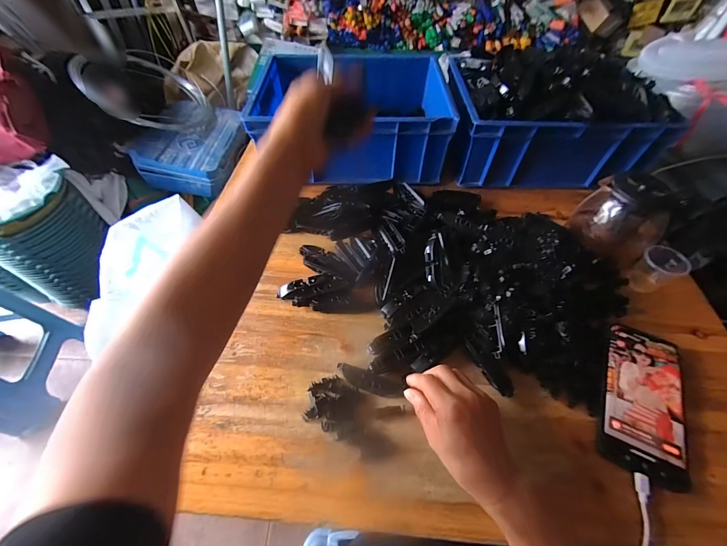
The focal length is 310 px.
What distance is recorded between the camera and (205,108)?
133.9 centimetres

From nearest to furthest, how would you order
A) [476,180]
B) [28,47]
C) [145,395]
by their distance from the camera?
[145,395]
[476,180]
[28,47]

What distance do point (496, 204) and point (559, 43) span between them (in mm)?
1701

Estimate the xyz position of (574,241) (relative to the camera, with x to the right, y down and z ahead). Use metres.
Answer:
(0.296, -0.045, 0.440)

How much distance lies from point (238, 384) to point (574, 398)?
37.8 cm

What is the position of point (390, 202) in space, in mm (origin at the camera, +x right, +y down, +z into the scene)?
(44, -116, 521)

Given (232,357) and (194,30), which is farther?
(194,30)

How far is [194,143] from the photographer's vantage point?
47.86 inches

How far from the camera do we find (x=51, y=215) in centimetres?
95.3

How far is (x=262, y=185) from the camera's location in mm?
253

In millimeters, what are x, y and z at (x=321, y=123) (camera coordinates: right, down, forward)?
(-38, -137, 287)

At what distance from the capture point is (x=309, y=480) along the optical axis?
30.6 centimetres

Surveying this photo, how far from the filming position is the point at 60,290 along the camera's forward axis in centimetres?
108.1

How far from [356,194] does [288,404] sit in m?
0.34

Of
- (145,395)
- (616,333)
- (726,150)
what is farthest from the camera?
(726,150)

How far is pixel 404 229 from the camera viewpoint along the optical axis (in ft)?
1.59

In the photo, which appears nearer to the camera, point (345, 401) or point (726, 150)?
point (345, 401)

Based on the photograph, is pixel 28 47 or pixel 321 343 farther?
pixel 28 47

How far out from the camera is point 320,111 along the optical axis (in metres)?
0.28

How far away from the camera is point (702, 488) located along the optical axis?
297 mm

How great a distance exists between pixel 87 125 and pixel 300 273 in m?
1.17

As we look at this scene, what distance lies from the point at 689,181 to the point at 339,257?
0.88 meters

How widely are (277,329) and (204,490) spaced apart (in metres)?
0.18
